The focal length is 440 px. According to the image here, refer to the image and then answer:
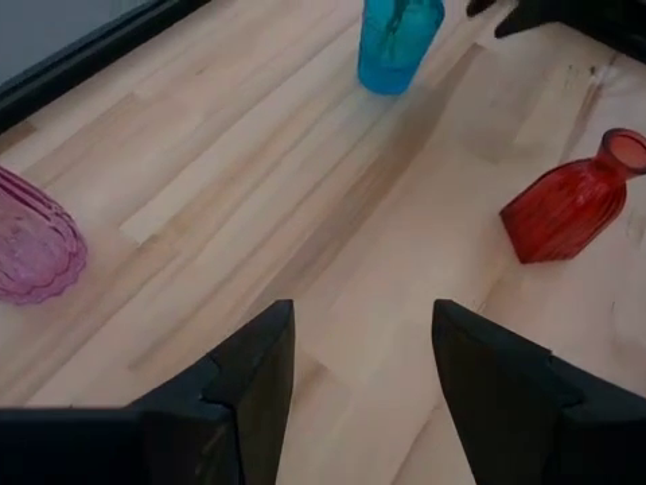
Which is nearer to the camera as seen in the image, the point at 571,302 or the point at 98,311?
the point at 98,311

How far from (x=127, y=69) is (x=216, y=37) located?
0.305 feet

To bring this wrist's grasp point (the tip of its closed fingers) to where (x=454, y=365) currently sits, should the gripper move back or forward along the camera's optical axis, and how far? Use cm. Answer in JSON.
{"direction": "back", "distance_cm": 1.9}

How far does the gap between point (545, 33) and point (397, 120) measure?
0.827 feet

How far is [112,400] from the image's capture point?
266mm

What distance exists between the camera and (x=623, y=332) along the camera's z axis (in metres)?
0.330

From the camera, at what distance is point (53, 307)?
28.9 centimetres

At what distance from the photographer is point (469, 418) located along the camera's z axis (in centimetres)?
8.4

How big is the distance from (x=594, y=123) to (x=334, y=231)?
30.8 centimetres

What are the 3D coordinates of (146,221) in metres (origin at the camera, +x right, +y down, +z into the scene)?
(-0.133, -0.016, 0.327)

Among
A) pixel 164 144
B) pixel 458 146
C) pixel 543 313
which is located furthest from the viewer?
pixel 458 146

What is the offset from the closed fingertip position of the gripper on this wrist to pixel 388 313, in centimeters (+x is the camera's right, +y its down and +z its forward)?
(3.6, 3.1, 20.6)

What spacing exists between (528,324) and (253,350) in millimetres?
302

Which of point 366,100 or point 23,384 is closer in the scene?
point 23,384

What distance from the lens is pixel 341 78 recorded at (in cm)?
42.7

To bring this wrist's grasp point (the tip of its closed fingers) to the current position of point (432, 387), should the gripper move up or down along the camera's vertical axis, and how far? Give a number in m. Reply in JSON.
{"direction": "down", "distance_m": 0.078}

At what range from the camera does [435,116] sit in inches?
16.46

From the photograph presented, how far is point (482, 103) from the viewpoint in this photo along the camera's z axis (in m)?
0.435

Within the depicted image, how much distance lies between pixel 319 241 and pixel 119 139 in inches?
7.39

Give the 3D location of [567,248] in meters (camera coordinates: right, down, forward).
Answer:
(0.190, 0.005, 0.334)

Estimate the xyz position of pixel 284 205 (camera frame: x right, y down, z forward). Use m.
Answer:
(-0.031, -0.030, 0.349)

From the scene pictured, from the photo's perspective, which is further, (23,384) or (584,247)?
(584,247)

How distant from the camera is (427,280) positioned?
33.2cm

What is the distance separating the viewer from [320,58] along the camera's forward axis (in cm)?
43.7

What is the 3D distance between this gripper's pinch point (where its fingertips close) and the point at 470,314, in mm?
26

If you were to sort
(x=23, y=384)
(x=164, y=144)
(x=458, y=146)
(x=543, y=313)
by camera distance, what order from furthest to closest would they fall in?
1. (x=458, y=146)
2. (x=164, y=144)
3. (x=543, y=313)
4. (x=23, y=384)

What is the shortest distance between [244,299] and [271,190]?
9.6 centimetres
